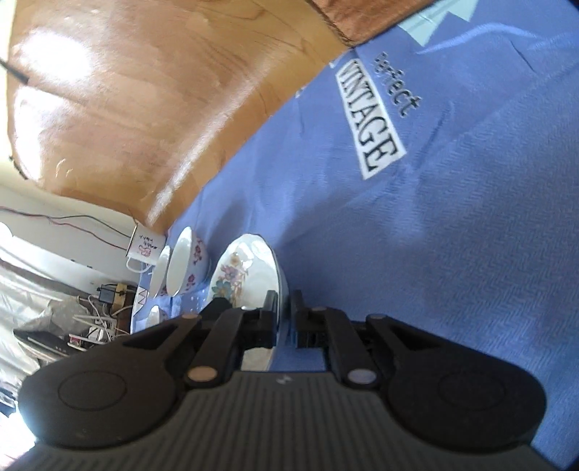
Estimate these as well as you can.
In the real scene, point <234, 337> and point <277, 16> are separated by 0.394 m, point to point.
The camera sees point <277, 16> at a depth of 0.287 m.
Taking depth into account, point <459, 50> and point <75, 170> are 0.761 m apart.
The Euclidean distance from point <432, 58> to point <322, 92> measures 0.141 m.
